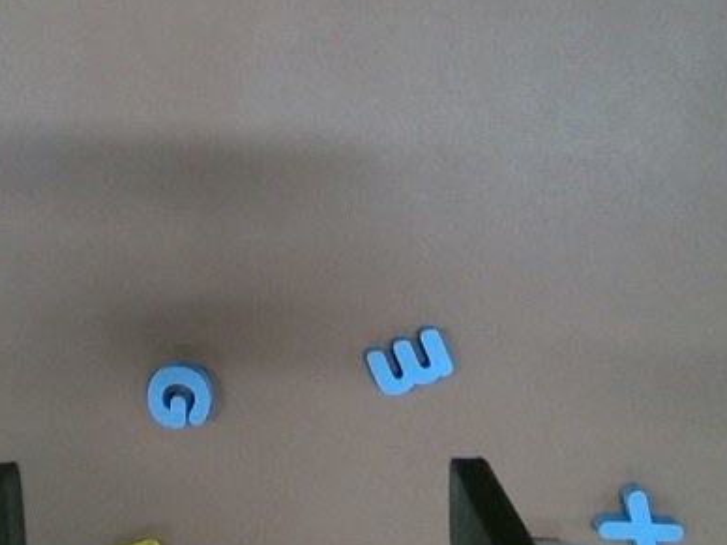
### If you stood behind the lens, would the blue curled letter at x=178, y=390 be on your right compared to the blue cross at x=645, y=530?
no

### In the camera's view, which way would the blue cross at x=645, y=530 need to slide to line up with the blue curled letter at x=178, y=390: right or left?
left

